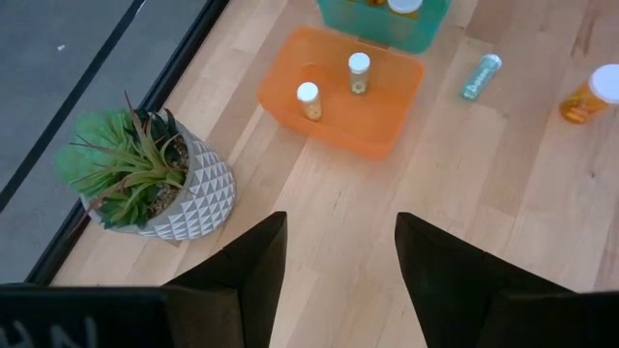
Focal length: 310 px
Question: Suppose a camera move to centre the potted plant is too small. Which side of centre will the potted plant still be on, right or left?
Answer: left

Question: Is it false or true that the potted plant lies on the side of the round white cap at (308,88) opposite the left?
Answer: false

